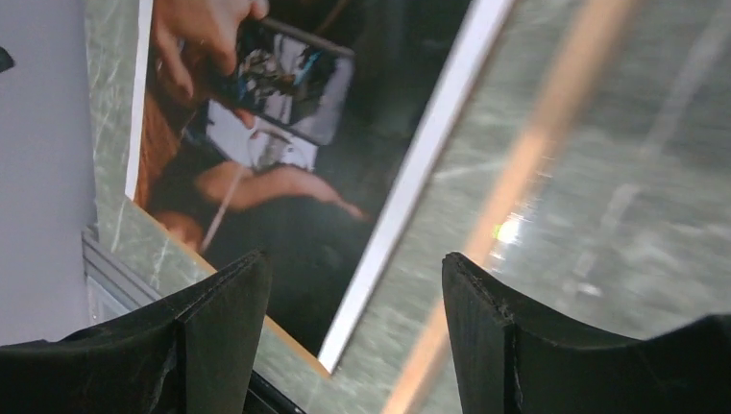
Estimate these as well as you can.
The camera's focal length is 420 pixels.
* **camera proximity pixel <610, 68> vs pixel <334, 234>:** pixel <610, 68>
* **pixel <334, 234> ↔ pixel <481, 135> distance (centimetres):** 13
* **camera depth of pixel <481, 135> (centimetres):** 24
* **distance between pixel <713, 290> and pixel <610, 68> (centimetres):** 12
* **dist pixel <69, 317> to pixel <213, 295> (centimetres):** 65
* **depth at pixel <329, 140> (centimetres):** 29
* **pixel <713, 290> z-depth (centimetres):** 20
